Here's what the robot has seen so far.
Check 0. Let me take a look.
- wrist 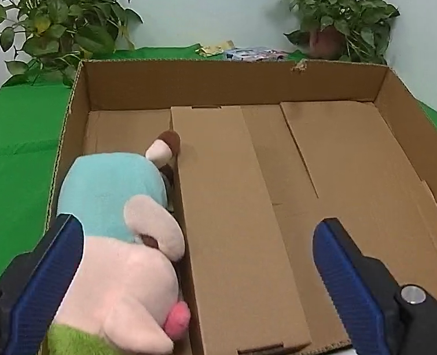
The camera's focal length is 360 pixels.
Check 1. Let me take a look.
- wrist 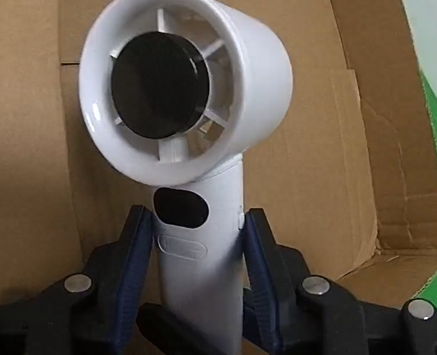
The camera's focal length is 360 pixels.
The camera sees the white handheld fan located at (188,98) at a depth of nine centimetres.
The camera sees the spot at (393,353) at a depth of seven centimetres.
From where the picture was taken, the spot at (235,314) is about twelve centimetres away.
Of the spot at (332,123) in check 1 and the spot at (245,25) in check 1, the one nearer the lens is the spot at (245,25) in check 1.
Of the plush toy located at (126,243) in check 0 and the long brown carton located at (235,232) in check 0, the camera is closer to the plush toy.
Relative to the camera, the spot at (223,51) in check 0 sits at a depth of one hundred twenty-eight centimetres.
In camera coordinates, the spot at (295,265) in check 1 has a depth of ten centimetres.
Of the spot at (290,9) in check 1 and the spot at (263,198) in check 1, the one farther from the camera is the spot at (290,9) in check 1.
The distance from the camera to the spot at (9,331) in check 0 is six centimetres.
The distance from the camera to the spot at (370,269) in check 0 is nine centimetres.
